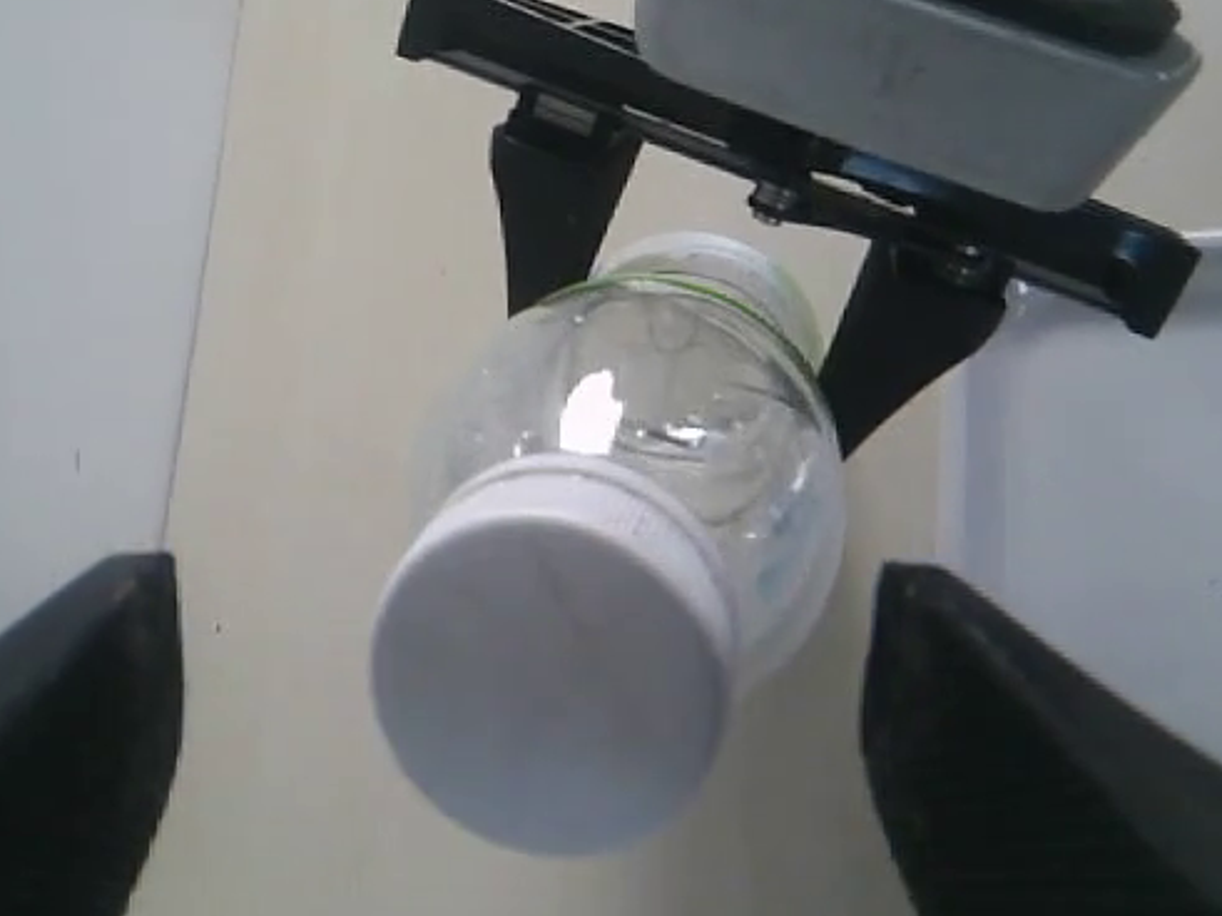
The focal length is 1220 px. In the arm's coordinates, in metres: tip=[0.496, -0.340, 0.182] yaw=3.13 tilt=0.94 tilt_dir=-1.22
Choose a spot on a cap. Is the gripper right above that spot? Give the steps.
Cap: at (553, 690)
Spot straight below the gripper: (540, 650)
Gap right in the picture ≈ 0.002 m
Gap up in the picture ≈ -0.004 m
Picture right, in the arm's axes = (cos(yaw), sin(yaw)) = (cos(3.13), sin(3.13)) = (-1.000, 0.012)
Picture up, in the arm's axes = (-sin(yaw), cos(yaw)) = (-0.012, -1.000)
Move = gap right × picture right + gap up × picture up = 0.002 × (-1.000, 0.012) + (-0.004) × (-0.012, -1.000) = (-0.002, 0.004) m
New position = tip + move = (0.496, -0.340) + (-0.002, 0.004) = (0.494, -0.336) m
Length of the move = √((-0.002)² + 0.004²) = 0.004 m
Lined up (within 0.02 m)? 0.004 < 0.02, so yes
